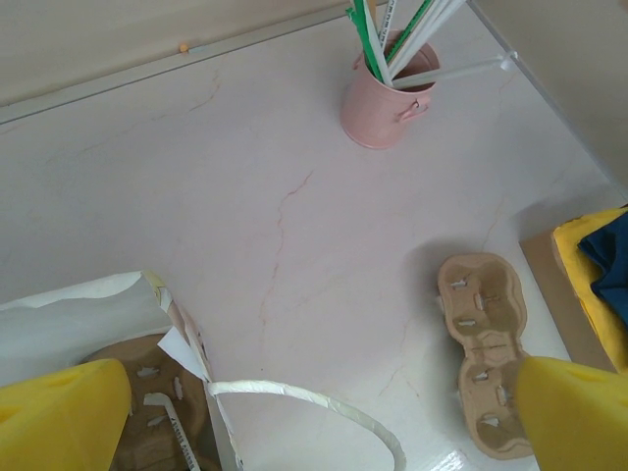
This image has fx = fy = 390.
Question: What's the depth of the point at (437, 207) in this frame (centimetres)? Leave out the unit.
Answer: 51.3

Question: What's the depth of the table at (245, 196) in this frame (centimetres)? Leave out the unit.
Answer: 47.3

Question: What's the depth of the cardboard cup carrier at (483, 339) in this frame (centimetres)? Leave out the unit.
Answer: 42.0

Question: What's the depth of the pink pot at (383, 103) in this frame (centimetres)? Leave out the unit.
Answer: 44.2

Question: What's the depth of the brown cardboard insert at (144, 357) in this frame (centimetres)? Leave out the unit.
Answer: 36.6

